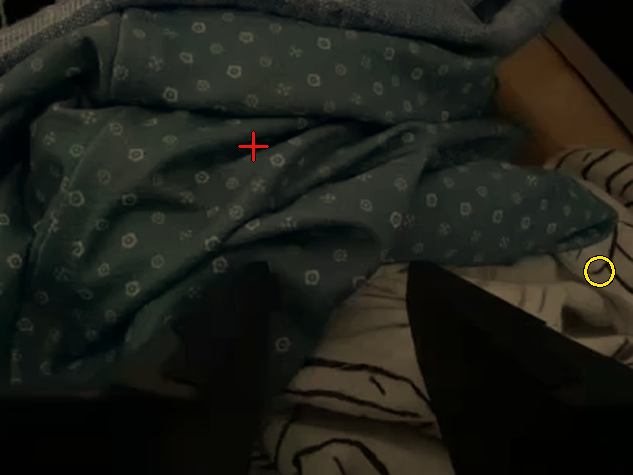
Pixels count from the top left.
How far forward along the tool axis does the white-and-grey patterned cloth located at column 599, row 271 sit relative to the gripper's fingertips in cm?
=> 6.2 centimetres ahead.
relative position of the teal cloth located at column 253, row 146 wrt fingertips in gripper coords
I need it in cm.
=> To get to the teal cloth located at column 253, row 146: 1.8 centimetres left, 2.5 centimetres up and 1.6 centimetres forward.
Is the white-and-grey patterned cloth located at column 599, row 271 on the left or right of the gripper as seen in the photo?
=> My answer: right.
